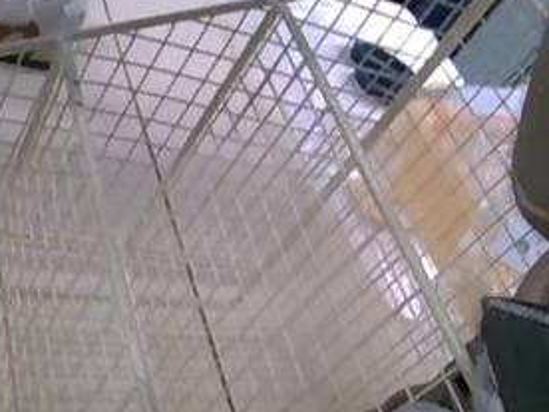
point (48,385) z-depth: 308mm
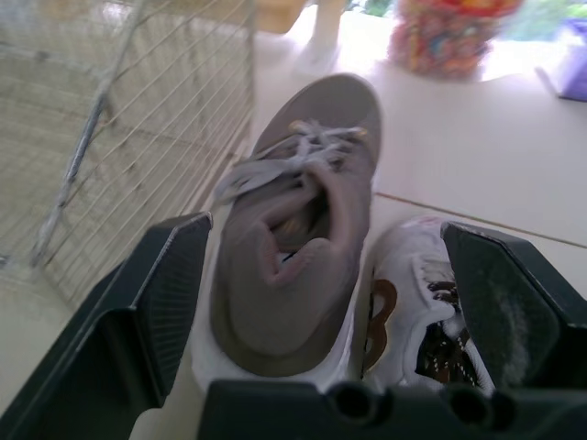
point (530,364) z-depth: 66mm
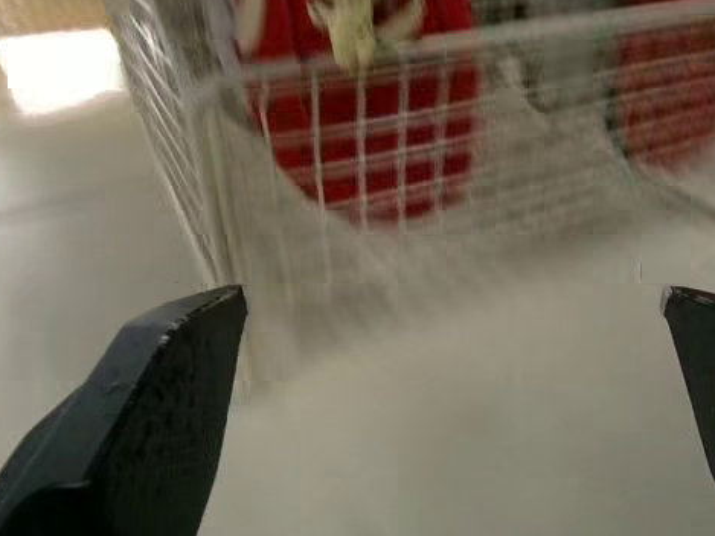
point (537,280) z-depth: 217mm
